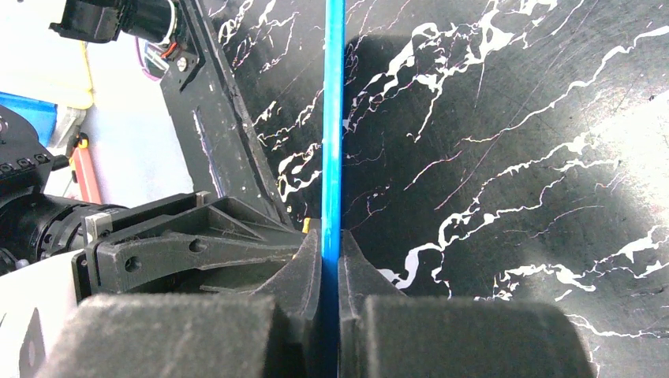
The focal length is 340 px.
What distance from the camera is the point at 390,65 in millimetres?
282

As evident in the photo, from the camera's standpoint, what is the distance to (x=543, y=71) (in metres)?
0.214

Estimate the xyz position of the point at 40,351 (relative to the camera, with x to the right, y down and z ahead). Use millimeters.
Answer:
(-128, 70, 148)

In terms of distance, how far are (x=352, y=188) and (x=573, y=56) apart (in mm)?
183

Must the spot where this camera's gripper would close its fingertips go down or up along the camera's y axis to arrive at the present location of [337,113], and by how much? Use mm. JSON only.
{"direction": "up", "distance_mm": 42}

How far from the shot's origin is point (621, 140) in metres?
0.192

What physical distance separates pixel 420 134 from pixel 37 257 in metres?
0.268

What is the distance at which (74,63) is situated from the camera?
0.715 metres

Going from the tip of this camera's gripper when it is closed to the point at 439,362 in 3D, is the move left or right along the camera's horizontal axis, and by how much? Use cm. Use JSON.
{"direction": "right", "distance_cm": 1.7}

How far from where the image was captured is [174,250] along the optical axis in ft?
0.580

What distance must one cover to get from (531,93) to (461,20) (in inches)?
2.94

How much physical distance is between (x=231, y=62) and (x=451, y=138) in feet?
0.966

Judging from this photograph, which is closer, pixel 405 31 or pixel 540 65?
pixel 540 65

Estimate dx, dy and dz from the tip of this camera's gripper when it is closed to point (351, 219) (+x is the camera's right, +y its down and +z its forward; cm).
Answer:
(2.3, 0.7, 16.1)

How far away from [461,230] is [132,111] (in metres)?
0.596

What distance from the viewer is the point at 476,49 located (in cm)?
23.9

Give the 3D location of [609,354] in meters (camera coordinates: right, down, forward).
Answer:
(0.160, 0.095, 0.197)

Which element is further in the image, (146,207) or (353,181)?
(353,181)

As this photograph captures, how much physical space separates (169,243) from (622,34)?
0.273 meters

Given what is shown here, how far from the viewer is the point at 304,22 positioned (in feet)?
1.115

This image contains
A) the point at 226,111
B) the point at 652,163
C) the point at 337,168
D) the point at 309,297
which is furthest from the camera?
the point at 226,111

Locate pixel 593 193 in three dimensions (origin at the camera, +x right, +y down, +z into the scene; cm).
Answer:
(15.3, 0.0, 20.0)

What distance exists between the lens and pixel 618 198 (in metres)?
0.194

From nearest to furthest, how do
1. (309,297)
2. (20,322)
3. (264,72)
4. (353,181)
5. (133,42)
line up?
(309,297)
(20,322)
(353,181)
(264,72)
(133,42)

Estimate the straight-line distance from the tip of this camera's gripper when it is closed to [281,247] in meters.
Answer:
0.066

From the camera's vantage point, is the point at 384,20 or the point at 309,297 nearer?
the point at 309,297

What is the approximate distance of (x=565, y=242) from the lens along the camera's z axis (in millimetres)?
209
